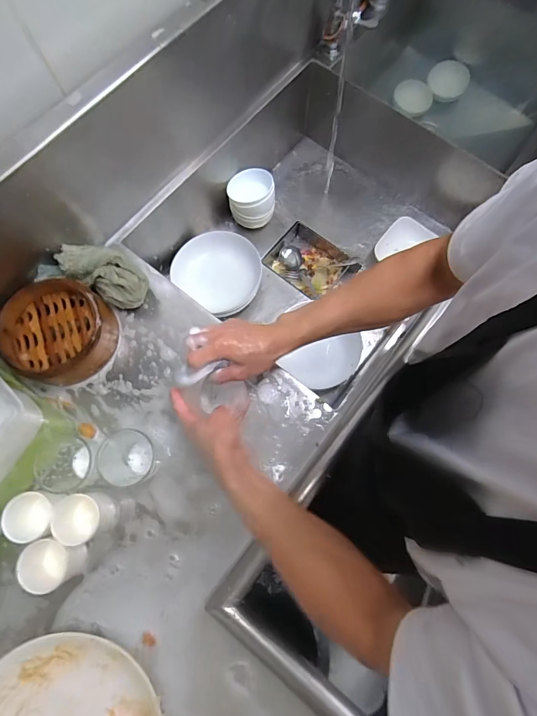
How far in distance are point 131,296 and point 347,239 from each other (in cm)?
58.7

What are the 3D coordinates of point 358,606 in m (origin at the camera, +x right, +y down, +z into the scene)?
(0.081, 0.222, 0.326)

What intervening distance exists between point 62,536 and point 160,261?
0.57 meters

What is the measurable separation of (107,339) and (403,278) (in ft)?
1.57

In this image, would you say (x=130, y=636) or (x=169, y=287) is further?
(x=169, y=287)

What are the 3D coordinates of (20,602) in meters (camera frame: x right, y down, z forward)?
(-0.351, 0.347, 0.528)

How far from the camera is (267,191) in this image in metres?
0.84

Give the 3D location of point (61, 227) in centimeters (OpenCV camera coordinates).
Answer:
(-34.1, -21.6, 61.3)

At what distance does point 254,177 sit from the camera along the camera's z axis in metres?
0.86

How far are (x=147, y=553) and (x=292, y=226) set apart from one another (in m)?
0.78

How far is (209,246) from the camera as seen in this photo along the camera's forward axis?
2.685 ft

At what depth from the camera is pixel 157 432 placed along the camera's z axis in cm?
59.8

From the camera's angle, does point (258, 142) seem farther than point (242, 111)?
Yes

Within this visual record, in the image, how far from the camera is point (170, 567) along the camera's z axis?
542 millimetres

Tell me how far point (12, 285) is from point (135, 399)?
0.858 ft

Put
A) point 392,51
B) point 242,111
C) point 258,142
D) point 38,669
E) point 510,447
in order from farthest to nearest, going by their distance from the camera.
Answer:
point 392,51
point 258,142
point 242,111
point 38,669
point 510,447

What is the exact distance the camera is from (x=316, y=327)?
47.3cm

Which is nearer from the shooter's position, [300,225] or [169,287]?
[169,287]

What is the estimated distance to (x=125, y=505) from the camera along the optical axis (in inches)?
21.75

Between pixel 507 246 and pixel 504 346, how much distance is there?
91 mm

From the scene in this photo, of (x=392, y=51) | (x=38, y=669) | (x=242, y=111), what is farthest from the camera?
(x=392, y=51)

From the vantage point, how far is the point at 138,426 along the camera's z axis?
1.962 ft

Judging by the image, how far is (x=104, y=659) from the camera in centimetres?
50.7
